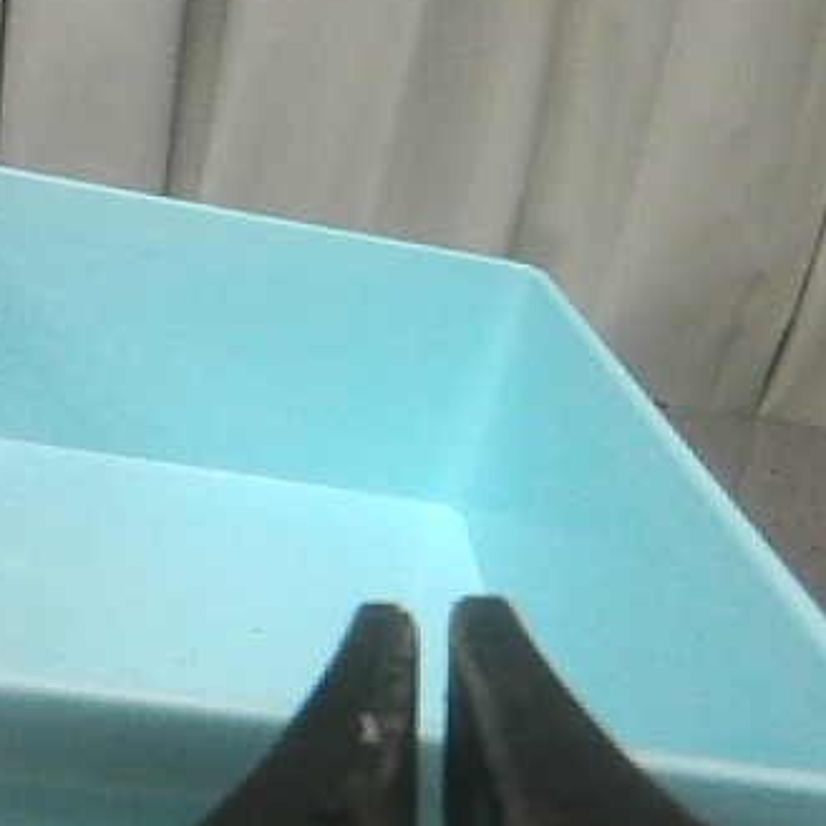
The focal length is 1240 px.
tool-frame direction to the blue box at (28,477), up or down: down
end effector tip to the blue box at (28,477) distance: 355mm
